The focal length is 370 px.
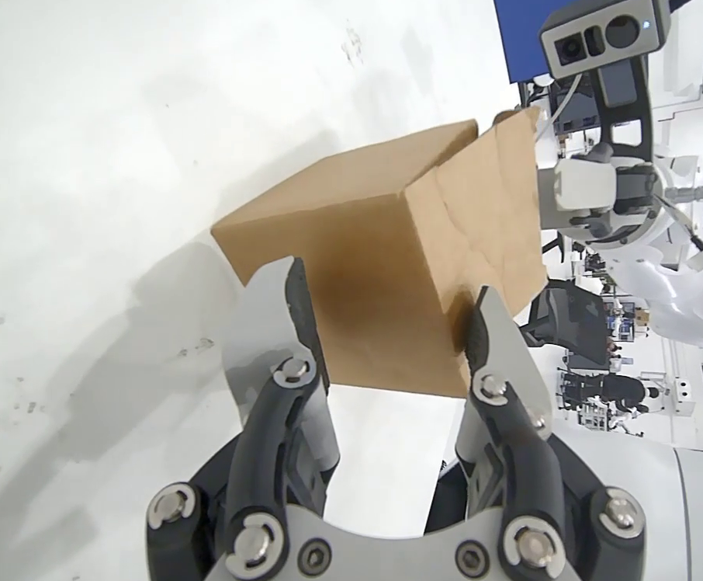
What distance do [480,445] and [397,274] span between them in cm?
5.3

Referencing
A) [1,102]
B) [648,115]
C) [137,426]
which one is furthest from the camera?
[648,115]

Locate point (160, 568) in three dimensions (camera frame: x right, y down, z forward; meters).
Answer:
(-0.034, 0.049, 0.065)

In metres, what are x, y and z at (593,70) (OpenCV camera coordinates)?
(0.156, -0.144, 0.223)

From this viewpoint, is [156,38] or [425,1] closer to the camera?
[156,38]

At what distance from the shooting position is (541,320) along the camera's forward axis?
133.7cm

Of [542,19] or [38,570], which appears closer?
[38,570]

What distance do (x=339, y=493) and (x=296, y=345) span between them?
0.439ft

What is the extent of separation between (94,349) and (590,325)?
5.868 ft

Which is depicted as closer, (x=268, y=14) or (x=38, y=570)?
(x=38, y=570)

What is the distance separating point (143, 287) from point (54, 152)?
0.137ft

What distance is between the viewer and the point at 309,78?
18.6 centimetres

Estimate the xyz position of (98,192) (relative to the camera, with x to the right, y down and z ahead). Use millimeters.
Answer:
(-71, -28, 111)

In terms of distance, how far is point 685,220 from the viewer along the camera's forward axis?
0.709 feet

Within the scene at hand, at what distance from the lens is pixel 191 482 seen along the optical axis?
0.08m

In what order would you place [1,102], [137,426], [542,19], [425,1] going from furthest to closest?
1. [542,19]
2. [425,1]
3. [137,426]
4. [1,102]

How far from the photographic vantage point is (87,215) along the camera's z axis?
0.354ft

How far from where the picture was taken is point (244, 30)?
15.4cm

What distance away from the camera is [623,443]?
347 millimetres

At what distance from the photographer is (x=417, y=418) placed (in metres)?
0.27

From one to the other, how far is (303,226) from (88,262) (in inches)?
2.38

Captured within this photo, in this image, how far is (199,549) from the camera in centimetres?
6.8

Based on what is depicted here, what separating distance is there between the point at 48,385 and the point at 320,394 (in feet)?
0.23
